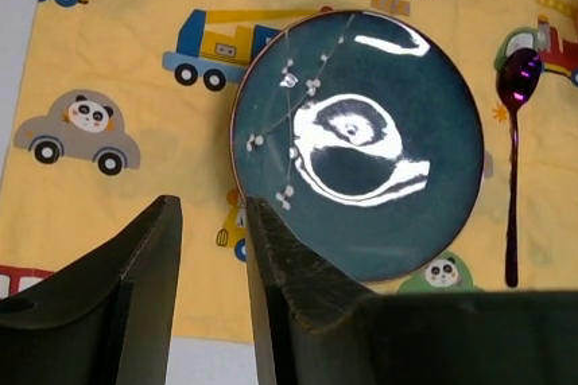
Q: How far is the plate at pixel (356, 135) beyond where the jaws currently end, along the gripper axis? Give it in inches.
A: ~7.7 inches
Q: how far till the fingertips are even with the spoon at pixel (518, 77)
Give it in inches.
A: ~9.8 inches
Q: Left or right: which way must the jaws travel to line up with the spoon at pixel (518, 77)?
A: right
Q: From the wrist camera view, is the plate at pixel (356, 135) on the gripper's left side?
A: no
